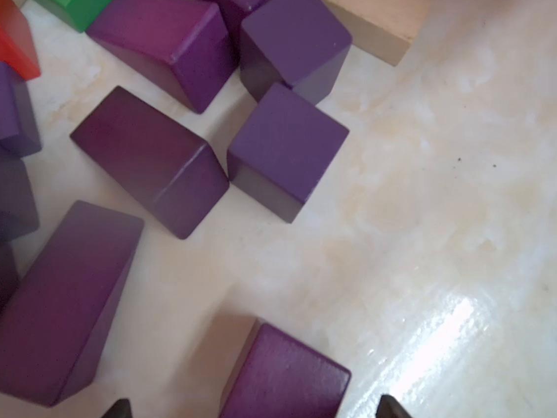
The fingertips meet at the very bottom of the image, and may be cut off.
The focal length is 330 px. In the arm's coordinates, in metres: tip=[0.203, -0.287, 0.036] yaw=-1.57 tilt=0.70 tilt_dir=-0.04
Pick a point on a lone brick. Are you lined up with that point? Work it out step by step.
Lone brick: pixel (282, 399)
Going straight down, the gripper lands at: (250, 411)
Gap right in the picture ~ 0.009 m
Gap up in the picture ~ 0.004 m
Picture right, in the arm's axes = (cos(yaw), sin(yaw)) = (cos(-1.57), sin(-1.57)) = (0.001, -1.000)
Picture up, in the arm's axes = (-sin(yaw), cos(yaw)) = (1.000, 0.001)
Move = gap right * picture right + gap up * picture up = 0.009 * (0.001, -1.000) + 0.004 * (1.000, 0.001) = (0.004, -0.009) m
Goal = tip + move = (0.203, -0.287) + (0.004, -0.009) = (0.207, -0.296) m
Distance to move = sqrt(0.004**2 + (-0.009)**2) = 0.010 m
Lined up (within 0.02 m)? 0.010 < 0.02, so yes
